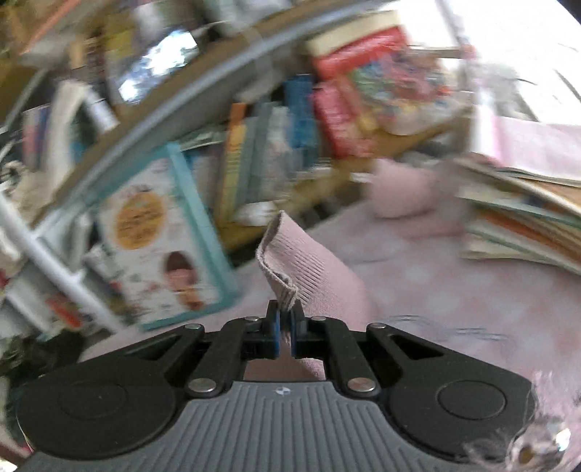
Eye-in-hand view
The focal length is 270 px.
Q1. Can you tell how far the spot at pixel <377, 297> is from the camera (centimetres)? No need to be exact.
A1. 29 centimeters

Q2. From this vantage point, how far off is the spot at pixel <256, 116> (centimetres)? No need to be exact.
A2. 44 centimeters

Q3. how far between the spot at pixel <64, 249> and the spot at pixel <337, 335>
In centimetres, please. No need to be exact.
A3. 70 centimeters

